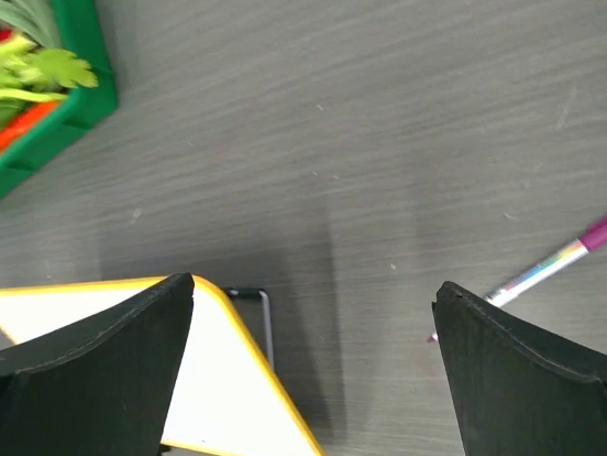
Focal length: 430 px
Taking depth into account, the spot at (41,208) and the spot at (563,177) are 614 millimeters apart.
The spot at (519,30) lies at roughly 303 millimeters from the camera.
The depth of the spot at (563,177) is 287 millimeters.
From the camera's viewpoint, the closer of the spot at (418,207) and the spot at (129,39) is the spot at (418,207).
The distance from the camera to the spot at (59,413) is 74 millimeters.
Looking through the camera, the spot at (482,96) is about 315 millimeters away.
